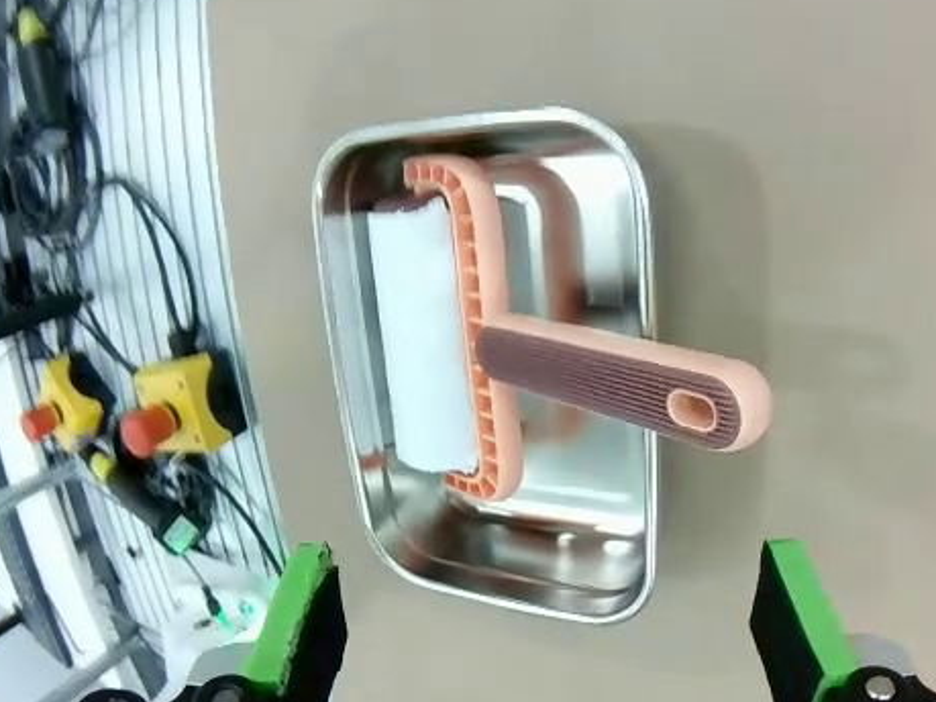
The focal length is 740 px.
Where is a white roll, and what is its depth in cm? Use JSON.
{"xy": [412, 260], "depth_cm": 26.6}
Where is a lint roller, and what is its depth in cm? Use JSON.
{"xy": [459, 349], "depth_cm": 27.1}
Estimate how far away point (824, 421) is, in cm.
26.6
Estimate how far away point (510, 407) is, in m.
0.27
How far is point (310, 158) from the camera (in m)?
0.32
